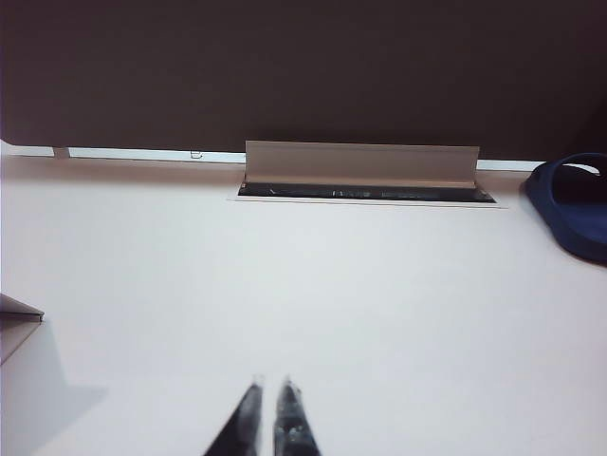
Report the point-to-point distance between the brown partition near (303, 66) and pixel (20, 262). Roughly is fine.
44 centimetres.

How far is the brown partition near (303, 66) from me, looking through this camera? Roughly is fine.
64 centimetres.

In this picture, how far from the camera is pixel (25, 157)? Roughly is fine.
74 centimetres.

